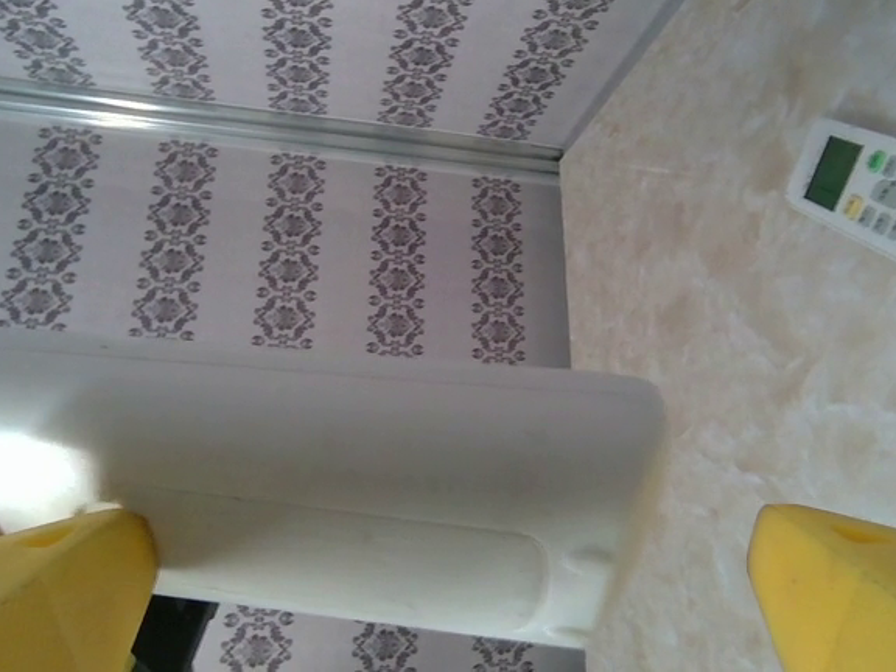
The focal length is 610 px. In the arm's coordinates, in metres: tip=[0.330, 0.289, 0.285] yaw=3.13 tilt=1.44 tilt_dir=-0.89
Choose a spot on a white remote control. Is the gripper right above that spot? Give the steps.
White remote control: pixel (868, 182)
Going straight down, the gripper lands at: (452, 536)
Error right in the image: about -0.120 m, ignoring height (the point only appears right of the landing spot because of the viewpoint)
Error up in the image: about 0.184 m
Image right, in the arm's axes = (cos(yaw), sin(yaw)) = (cos(3.13), sin(3.13)) = (-1.000, 0.012)
Image up, in the arm's axes = (-sin(yaw), cos(yaw)) = (-0.012, -1.000)
Move = error right * image right + error up * image up = -0.120 * (-1.000, 0.012) + 0.184 * (-0.012, -1.000) = (0.118, -0.185) m
New position = tip + move = (0.330, 0.289) + (0.118, -0.185) = (0.448, 0.104) m
Distance to move = sqrt(0.118^2 + (-0.185)^2) = 0.219 m
Lined up (within 0.02 m)? 0.219 >= 0.02, so no
